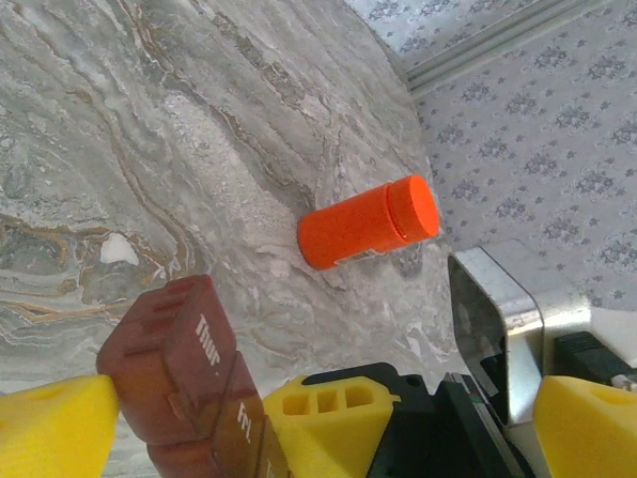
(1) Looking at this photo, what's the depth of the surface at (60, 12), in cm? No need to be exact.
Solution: 24 cm
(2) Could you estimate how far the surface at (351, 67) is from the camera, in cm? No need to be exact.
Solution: 57 cm
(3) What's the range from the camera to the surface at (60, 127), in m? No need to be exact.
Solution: 0.22 m
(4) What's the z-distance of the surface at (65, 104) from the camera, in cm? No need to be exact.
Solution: 23 cm
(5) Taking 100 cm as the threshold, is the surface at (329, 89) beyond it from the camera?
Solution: no
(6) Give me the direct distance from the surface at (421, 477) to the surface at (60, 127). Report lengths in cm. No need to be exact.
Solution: 24 cm
